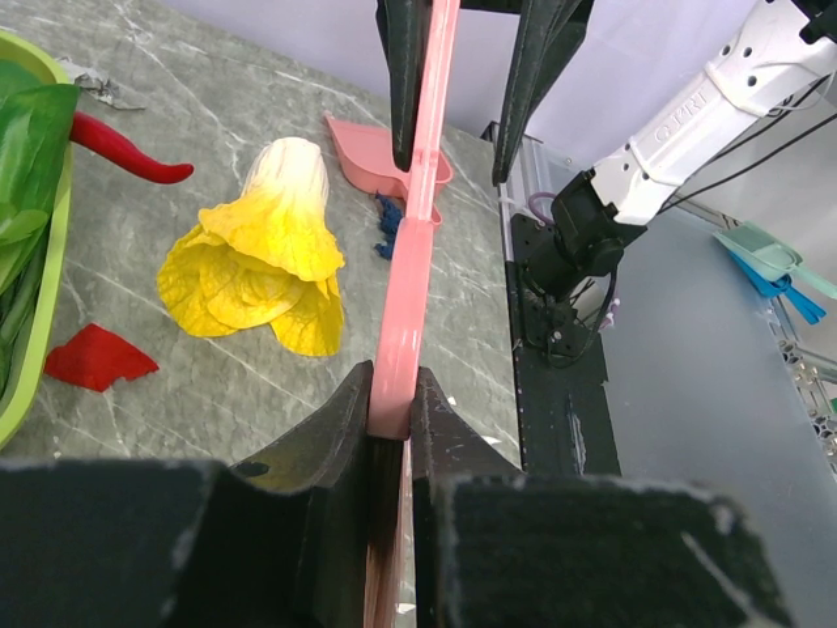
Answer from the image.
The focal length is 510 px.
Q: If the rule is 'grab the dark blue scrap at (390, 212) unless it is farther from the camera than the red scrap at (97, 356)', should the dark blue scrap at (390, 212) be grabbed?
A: no
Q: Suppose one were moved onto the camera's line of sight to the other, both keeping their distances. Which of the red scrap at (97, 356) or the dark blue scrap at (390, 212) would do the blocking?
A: the red scrap
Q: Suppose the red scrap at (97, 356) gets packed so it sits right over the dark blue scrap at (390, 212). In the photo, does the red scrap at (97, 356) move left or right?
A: right
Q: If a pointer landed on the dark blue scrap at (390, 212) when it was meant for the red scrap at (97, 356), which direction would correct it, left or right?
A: left
